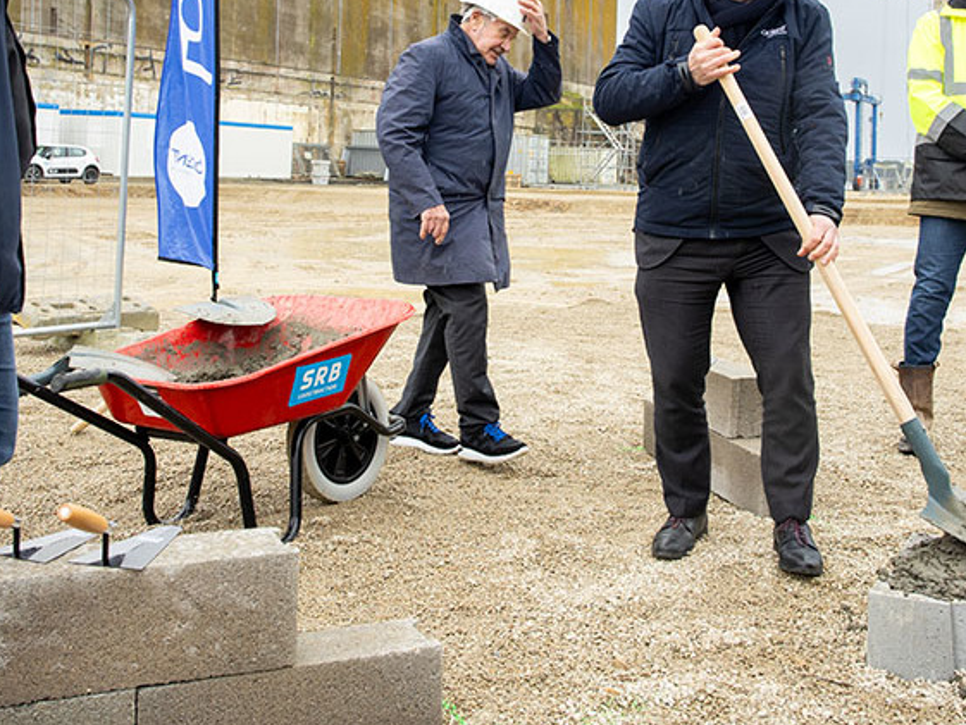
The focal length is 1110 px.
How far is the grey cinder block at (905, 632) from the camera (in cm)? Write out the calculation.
Edges: (910, 594), (910, 679)
Real size ≈ 17.8 cm
Size in pixels = 679 - 594 = 85 px
Distance from the camera = focal length * real size / size in pixels = 1110 * 17.8 / 85 = 232.4 cm
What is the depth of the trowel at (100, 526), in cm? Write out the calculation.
Edges: (56, 510), (175, 537)
Real size ≈ 20.1 cm
Size in pixels = sqrt((175 - 56)^2 + (537 - 510)^2) = 122 px
Distance from the camera = focal length * real size / size in pixels = 1110 * 20.1 / 122 = 182.9 cm
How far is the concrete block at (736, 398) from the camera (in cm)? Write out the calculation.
Edges: (731, 361), (731, 439)
Real size ≈ 26.0 cm
Size in pixels = 439 - 361 = 78 px
Distance from the camera = focal length * real size / size in pixels = 1110 * 26.0 / 78 = 370.0 cm
